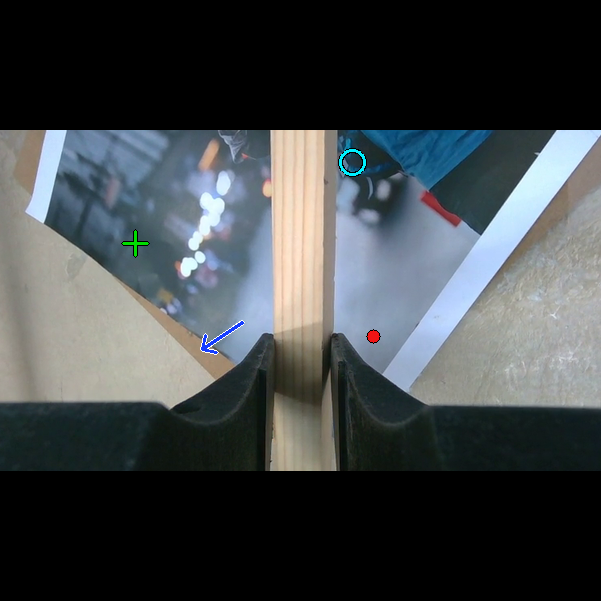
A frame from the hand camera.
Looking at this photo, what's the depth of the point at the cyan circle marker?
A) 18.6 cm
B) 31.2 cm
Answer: A)
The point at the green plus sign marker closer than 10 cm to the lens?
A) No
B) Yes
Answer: A)
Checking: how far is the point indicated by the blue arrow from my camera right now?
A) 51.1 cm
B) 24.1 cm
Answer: B)
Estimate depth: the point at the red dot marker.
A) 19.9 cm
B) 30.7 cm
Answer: A)
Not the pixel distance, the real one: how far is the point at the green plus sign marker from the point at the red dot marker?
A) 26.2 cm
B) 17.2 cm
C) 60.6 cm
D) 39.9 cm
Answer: B)
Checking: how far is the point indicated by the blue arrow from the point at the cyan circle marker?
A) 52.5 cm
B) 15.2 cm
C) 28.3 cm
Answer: B)
